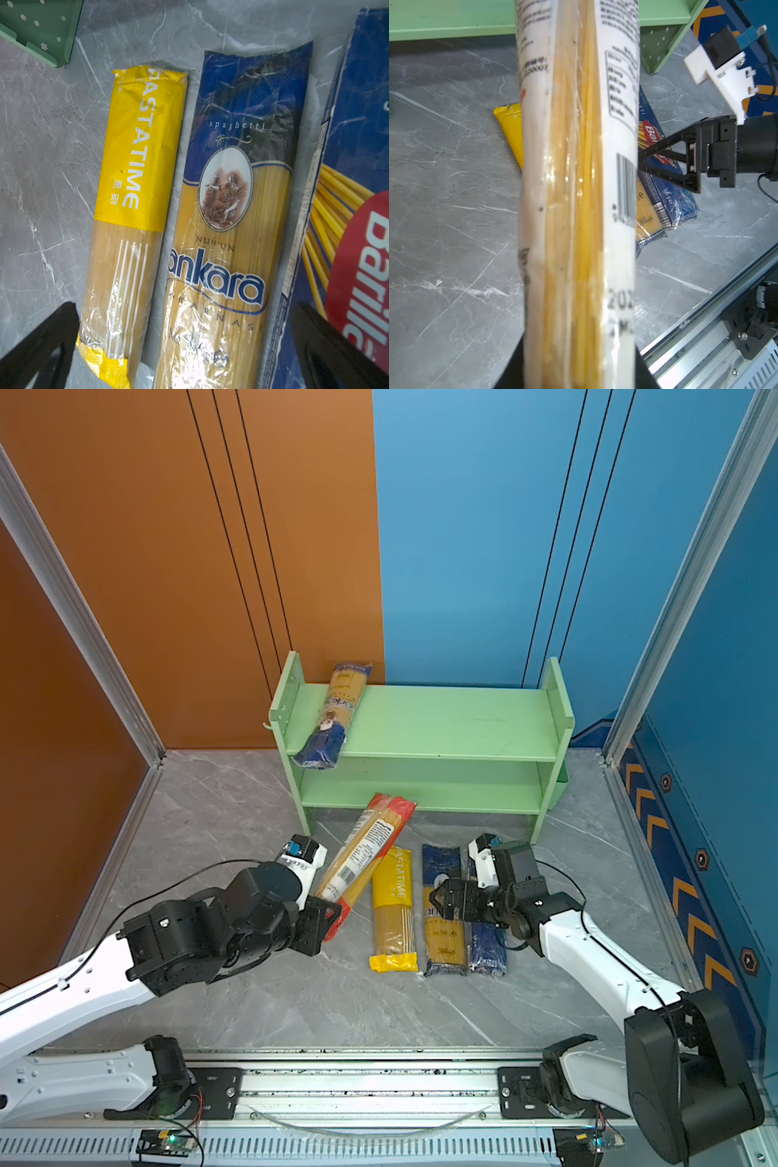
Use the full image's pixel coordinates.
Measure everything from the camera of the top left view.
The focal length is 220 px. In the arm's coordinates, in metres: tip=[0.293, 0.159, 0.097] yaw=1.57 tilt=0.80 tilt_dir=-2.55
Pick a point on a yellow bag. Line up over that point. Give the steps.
Yellow bag: pixel (140, 151)
Where the gripper would land: (228, 285)
Offset right in the picture ≈ -0.077 m
Offset up in the picture ≈ 0.098 m
Picture right, in the arm's axes = (cos(yaw), sin(yaw)) = (cos(1.57), sin(1.57)) = (0.001, 1.000)
Picture up, in the arm's axes = (-sin(yaw), cos(yaw)) = (-1.000, 0.001)
Move = offset right × picture right + offset up × picture up = -0.077 × (0.001, 1.000) + 0.098 × (-1.000, 0.001) = (-0.098, -0.077) m
Target = tip + move = (0.293, 0.159) + (-0.098, -0.077) = (0.195, 0.082) m
Distance to move = √((-0.098)² + (-0.077)²) = 0.125 m
Lined up before moving (within 0.02 m)? 0.125 ≥ 0.02, so no
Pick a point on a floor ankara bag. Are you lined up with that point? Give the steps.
Floor ankara bag: pixel (228, 235)
Where the gripper would land: (228, 285)
Offset right in the picture ≈ 0.001 m
Offset up in the picture ≈ 0.029 m
Picture right, in the arm's axes = (cos(yaw), sin(yaw)) = (cos(1.57), sin(1.57)) = (0.001, 1.000)
Picture up, in the arm's axes = (-sin(yaw), cos(yaw)) = (-1.000, 0.001)
Move = offset right × picture right + offset up × picture up = 0.001 × (0.001, 1.000) + 0.029 × (-1.000, 0.001) = (-0.029, 0.001) m
Target = tip + move = (0.293, 0.159) + (-0.029, 0.001) = (0.264, 0.160) m
Distance to move = √((-0.029)² + 0.001²) = 0.029 m
Lined up (within 0.02 m)? 0.029 ≥ 0.02, so no
